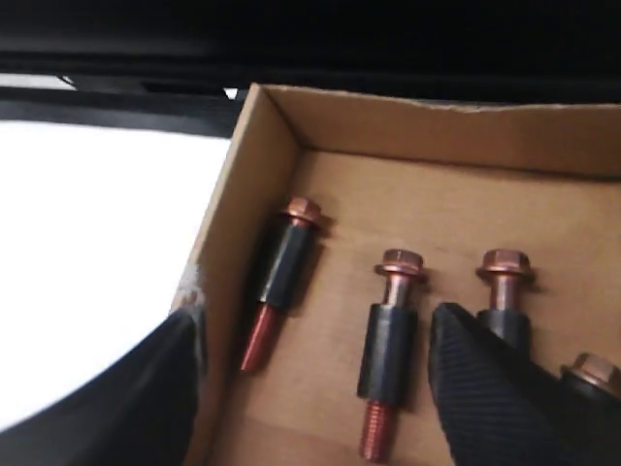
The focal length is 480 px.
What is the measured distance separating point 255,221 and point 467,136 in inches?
3.56

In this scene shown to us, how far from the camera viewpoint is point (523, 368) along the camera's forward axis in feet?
0.286

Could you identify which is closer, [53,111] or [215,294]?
[215,294]

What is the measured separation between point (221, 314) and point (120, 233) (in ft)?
0.297

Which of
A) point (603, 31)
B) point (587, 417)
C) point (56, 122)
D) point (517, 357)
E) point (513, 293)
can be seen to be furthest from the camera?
point (56, 122)

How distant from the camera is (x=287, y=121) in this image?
0.668 ft

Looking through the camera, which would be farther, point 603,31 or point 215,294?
point 603,31

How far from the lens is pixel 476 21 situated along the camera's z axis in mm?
214

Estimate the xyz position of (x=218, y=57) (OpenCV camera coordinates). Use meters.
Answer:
(-0.056, -0.090, 0.277)

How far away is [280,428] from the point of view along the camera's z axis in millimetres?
182

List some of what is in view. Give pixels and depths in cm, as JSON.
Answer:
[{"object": "box", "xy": [417, 127], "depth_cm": 19.0}]

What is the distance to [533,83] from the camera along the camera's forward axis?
21.7cm

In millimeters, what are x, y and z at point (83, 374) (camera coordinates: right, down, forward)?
(-102, 71, 211)

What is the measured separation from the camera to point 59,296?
0.753 ft

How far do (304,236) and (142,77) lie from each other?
171 mm

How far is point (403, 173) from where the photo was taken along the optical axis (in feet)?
0.703

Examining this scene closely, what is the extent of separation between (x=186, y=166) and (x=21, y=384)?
0.408ft

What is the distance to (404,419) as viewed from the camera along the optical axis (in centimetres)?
17.4
